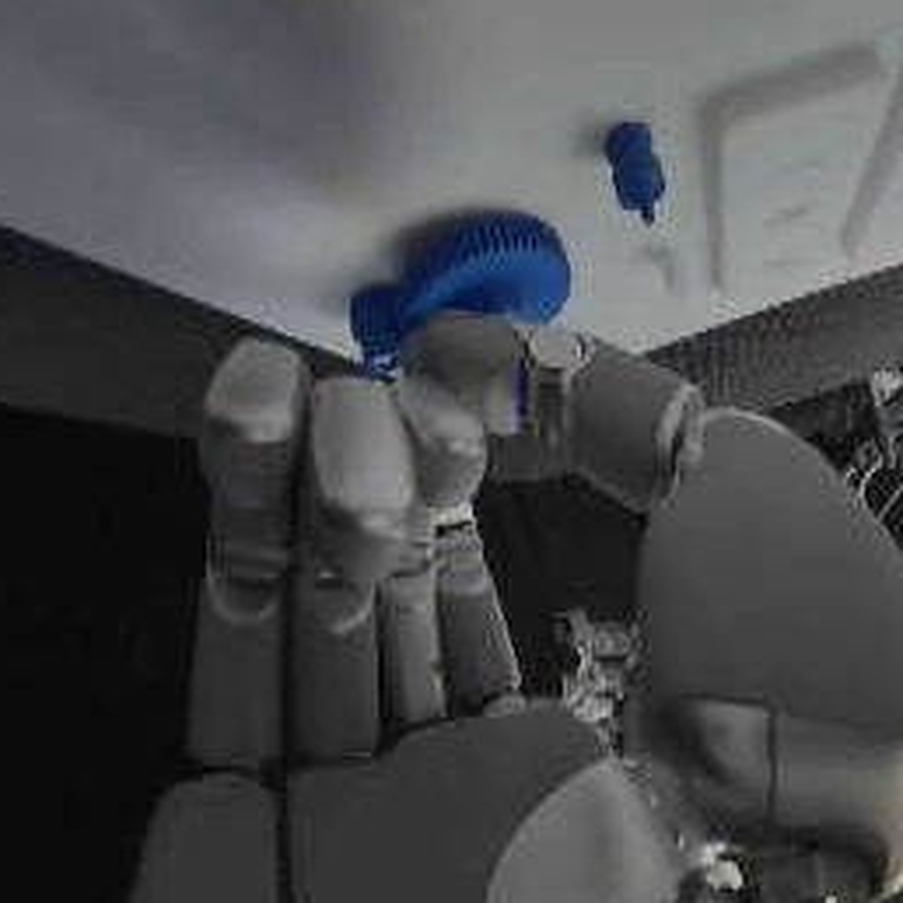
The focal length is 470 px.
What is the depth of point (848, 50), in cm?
8.9
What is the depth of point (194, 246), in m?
0.111
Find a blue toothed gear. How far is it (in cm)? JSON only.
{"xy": [484, 264], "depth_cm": 13.3}
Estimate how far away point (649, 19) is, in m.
0.083
